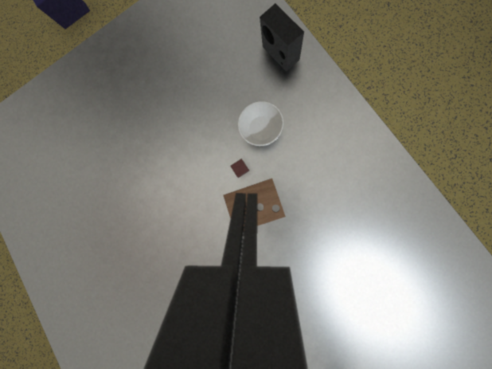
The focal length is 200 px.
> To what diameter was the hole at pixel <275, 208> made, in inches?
approximately 0.6 inches
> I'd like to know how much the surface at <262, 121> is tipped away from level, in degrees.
approximately 0 deg
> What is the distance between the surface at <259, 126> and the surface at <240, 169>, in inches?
approximately 4.2 inches
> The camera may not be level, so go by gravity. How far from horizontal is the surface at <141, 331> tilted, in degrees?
approximately 0 deg
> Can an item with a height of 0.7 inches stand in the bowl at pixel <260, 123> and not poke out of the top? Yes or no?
yes
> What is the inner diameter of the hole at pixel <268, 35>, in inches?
approximately 1.5 inches
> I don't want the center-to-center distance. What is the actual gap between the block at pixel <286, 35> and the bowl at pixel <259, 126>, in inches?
approximately 3.7 inches
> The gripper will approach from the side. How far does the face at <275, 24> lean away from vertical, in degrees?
approximately 89 deg
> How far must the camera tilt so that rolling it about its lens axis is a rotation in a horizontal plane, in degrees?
approximately 9 deg
